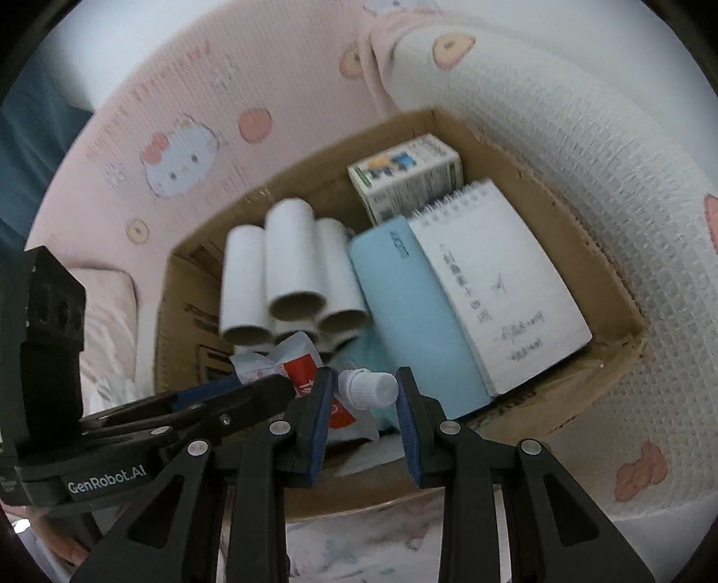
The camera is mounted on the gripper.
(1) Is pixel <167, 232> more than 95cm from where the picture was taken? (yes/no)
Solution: no
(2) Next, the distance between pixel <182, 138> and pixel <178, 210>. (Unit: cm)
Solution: 14.8cm
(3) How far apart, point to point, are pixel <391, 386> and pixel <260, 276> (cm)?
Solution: 15.7cm
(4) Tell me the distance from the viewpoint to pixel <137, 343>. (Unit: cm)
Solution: 48.7cm
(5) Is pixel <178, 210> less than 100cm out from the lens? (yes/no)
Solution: yes
